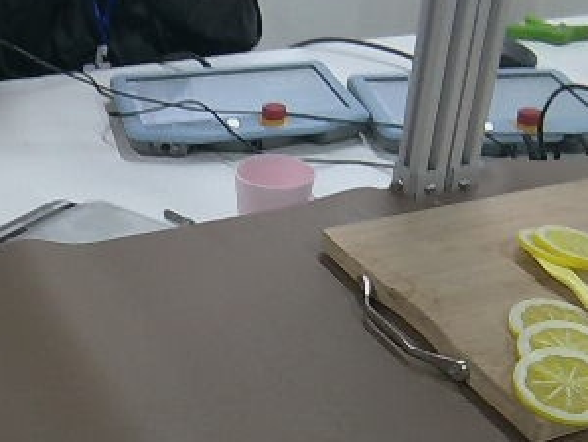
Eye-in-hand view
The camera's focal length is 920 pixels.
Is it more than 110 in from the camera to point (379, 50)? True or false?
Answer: false
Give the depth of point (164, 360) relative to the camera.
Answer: Point (164, 360) has a depth from the camera of 21.5 in.
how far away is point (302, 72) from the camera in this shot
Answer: The depth of point (302, 72) is 48.5 in.
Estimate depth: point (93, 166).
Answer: The photo places point (93, 166) at a depth of 40.0 in.
